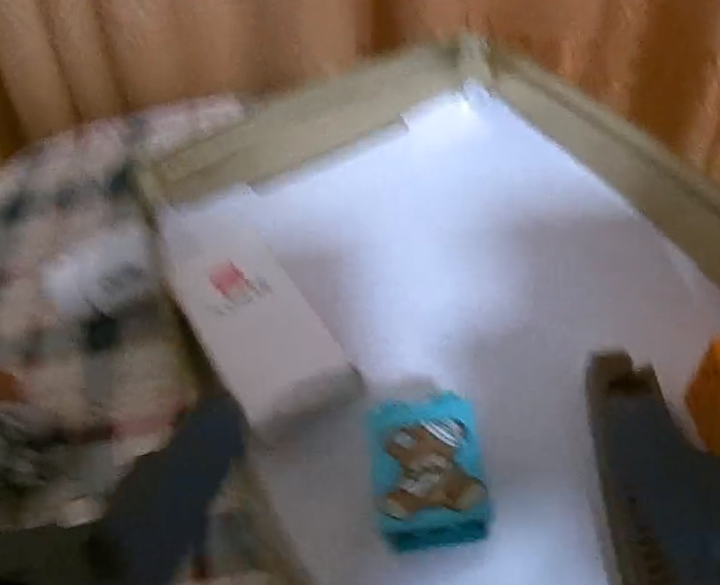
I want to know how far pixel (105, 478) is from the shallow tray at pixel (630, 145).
258 mm
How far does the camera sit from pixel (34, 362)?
228 mm
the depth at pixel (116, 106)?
376 mm
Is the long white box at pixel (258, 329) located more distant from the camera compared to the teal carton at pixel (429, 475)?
yes
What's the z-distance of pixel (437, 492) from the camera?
139 mm
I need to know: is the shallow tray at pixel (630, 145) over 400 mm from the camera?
no
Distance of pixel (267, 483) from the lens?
178 mm
